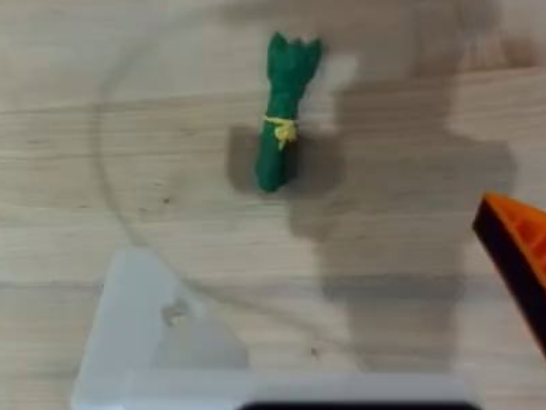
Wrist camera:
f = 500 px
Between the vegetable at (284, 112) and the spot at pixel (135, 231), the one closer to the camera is the vegetable at (284, 112).
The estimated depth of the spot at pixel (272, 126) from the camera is 32.2 cm.
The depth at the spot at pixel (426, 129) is 33.4 cm.
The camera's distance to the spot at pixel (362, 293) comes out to 36.7 cm.
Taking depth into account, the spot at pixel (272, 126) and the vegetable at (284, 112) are 1.2 cm apart.
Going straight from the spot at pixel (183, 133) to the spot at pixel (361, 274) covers 16.3 cm.
